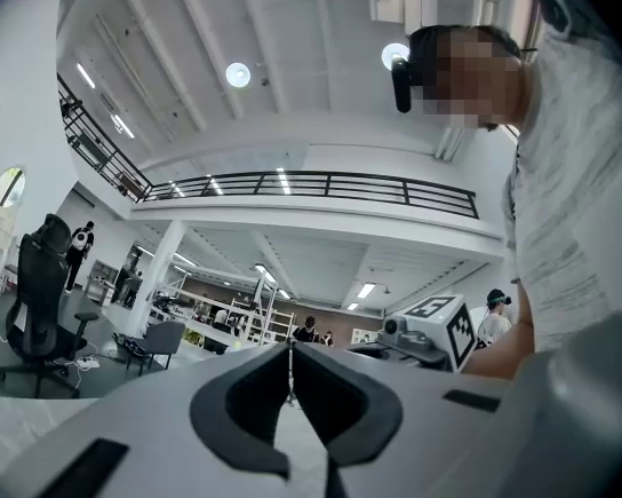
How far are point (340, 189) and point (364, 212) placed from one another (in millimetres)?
790

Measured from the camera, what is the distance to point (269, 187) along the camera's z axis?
3009 millimetres

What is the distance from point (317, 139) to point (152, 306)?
4.70 m

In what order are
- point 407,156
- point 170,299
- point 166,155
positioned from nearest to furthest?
point 170,299 → point 407,156 → point 166,155

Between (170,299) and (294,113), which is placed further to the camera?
(294,113)

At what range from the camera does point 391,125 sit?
351.4 cm

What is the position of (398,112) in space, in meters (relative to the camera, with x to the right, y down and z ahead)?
(2.230, -3.349, 3.497)

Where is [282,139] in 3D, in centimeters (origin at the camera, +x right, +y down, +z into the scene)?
(-62.3, -268.4, 378.8)

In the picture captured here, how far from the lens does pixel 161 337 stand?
1253mm

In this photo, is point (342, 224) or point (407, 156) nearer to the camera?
point (342, 224)

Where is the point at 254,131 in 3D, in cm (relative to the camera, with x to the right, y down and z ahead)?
(-146.6, -326.4, 407.8)

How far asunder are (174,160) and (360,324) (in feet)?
29.13

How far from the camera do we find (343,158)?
3340 mm

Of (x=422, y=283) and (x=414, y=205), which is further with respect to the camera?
(x=422, y=283)

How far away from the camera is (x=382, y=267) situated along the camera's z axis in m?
3.50

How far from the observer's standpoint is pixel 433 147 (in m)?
3.20

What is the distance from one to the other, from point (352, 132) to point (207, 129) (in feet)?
15.46

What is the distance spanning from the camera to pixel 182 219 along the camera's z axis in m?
2.69

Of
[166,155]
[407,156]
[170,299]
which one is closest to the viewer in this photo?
[170,299]

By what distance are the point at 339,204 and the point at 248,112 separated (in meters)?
4.68

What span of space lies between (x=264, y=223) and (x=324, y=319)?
5088 millimetres

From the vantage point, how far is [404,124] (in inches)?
135.91

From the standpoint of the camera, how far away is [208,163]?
567.5 centimetres
